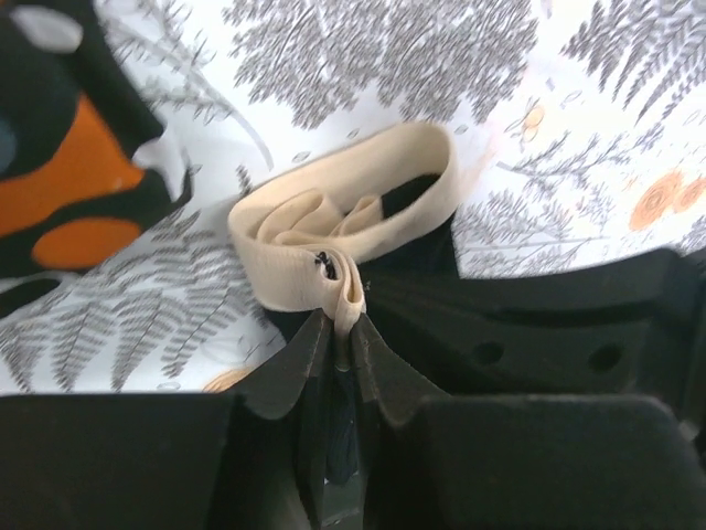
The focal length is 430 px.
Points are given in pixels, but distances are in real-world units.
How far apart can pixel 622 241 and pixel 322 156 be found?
9.62 inches

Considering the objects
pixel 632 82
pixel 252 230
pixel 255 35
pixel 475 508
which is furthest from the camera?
pixel 632 82

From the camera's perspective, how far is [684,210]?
0.31m

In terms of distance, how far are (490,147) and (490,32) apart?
4.8 centimetres

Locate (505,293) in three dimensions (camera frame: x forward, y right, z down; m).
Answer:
(0.140, 0.052, 0.008)

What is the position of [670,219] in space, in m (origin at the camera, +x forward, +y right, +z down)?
(0.309, 0.235, -0.036)

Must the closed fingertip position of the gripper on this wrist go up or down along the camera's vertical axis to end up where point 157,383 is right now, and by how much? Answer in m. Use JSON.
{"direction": "down", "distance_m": 0.032}

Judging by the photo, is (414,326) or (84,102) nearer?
(84,102)

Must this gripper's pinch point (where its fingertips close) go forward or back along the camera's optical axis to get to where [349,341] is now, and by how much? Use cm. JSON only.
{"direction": "back", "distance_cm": 1.8}

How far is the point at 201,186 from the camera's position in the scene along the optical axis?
14.6cm

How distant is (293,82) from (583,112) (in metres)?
0.15

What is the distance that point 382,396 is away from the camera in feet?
0.25

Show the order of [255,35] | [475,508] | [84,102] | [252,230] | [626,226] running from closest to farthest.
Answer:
1. [475,508]
2. [84,102]
3. [255,35]
4. [252,230]
5. [626,226]

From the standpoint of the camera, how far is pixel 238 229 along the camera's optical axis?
0.15 metres

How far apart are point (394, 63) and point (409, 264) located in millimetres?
75

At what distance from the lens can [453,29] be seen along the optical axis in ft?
0.50

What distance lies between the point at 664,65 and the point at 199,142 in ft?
0.74

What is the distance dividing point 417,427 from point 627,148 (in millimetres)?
261

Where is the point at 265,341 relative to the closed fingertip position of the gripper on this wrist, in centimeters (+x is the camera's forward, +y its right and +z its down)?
(5.2, -3.5, 1.6)

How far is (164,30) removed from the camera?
4.58 inches

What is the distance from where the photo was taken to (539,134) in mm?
201

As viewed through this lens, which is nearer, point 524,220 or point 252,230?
point 252,230

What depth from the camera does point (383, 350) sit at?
104mm

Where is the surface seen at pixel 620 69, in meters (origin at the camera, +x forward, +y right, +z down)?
(0.199, 0.129, -0.093)

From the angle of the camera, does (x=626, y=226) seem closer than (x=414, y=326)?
No

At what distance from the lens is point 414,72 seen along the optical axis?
0.509ft

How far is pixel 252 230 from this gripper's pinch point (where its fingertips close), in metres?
0.04
